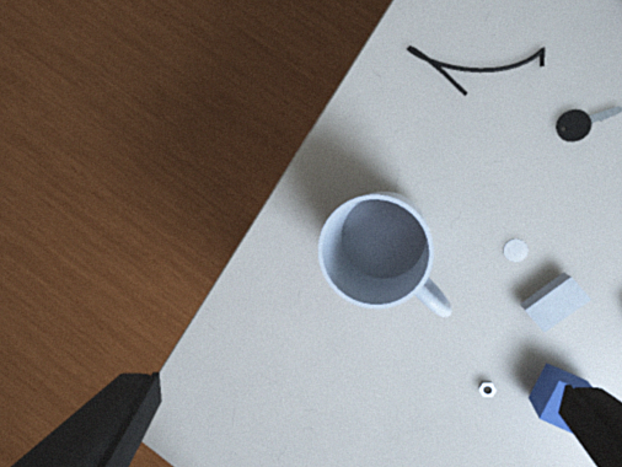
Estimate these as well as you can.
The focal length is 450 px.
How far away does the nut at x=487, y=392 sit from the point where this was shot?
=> About 401 mm.
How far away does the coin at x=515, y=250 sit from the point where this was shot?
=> About 383 mm.
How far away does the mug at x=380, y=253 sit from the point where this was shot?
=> About 408 mm.
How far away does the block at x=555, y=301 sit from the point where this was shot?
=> About 364 mm.
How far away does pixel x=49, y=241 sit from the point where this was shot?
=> About 1395 mm.
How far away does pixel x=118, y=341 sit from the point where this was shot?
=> About 1383 mm.
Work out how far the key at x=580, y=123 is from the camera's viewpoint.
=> About 359 mm.
